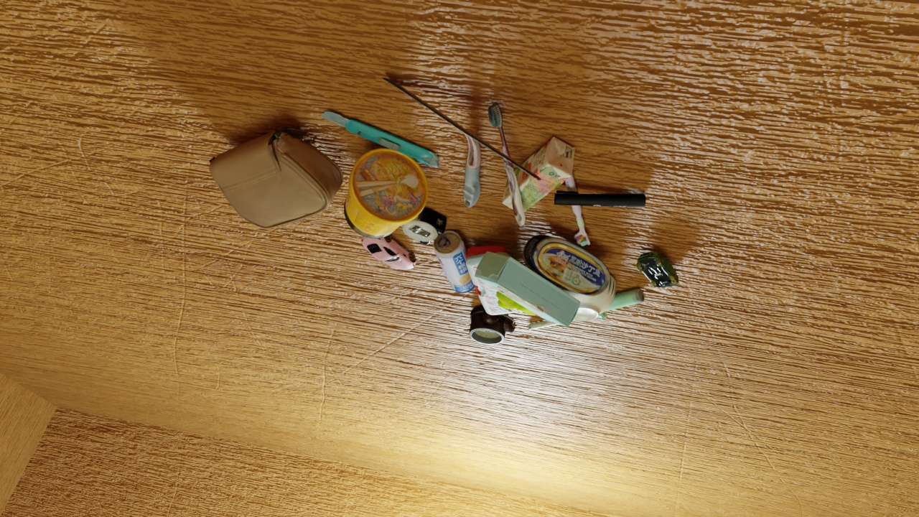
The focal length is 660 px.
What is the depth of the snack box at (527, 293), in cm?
109.8
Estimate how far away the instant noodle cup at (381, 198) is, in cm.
101.0
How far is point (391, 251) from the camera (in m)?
1.201
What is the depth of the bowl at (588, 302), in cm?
118.4
